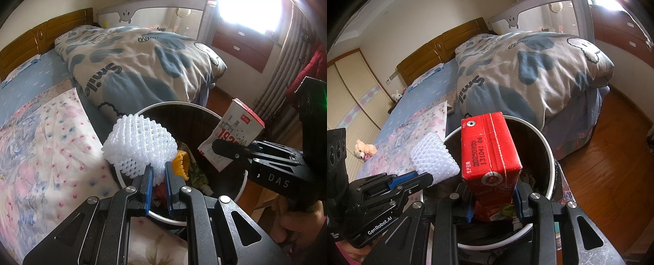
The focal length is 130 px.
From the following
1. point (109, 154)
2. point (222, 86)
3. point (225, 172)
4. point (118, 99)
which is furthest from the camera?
point (222, 86)

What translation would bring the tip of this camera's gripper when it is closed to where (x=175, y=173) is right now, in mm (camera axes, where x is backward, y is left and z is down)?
(-62, -30, 28)

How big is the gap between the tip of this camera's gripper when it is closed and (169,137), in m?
0.034

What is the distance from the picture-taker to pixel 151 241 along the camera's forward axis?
0.342 ft

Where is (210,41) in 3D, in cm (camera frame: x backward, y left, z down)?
(-51.9, -29.9, -52.4)

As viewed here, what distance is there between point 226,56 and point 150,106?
140.8 cm

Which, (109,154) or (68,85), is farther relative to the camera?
(68,85)

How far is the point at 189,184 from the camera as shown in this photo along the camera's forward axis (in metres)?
0.219

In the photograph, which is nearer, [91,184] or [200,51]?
[91,184]

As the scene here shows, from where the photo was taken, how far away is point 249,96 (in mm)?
1084

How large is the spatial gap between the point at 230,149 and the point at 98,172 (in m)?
0.166

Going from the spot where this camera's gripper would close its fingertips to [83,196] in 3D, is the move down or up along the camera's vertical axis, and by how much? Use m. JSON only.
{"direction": "down", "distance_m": 0.046}

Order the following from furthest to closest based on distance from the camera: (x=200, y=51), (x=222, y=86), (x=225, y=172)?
(x=222, y=86) > (x=200, y=51) > (x=225, y=172)

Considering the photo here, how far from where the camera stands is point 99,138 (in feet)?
0.982

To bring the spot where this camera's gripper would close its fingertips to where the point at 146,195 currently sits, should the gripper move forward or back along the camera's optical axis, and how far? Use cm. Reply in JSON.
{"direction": "back", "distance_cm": 5.5}

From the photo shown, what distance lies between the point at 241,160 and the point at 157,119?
164 mm

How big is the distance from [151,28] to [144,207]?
110.0 cm

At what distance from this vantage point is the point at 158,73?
0.326m

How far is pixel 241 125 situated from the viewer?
0.376ft

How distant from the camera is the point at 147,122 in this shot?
0.137 m

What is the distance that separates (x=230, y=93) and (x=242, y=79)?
0.874 ft

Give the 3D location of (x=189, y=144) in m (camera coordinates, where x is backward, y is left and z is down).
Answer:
(-0.285, -0.074, 0.023)

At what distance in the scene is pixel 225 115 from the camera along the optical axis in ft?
0.413

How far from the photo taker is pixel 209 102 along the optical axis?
130.1 centimetres

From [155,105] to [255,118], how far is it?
6.35 inches

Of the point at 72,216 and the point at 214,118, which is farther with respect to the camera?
the point at 214,118

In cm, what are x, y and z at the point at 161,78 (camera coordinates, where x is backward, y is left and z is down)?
(-32.1, -1.2, -15.3)
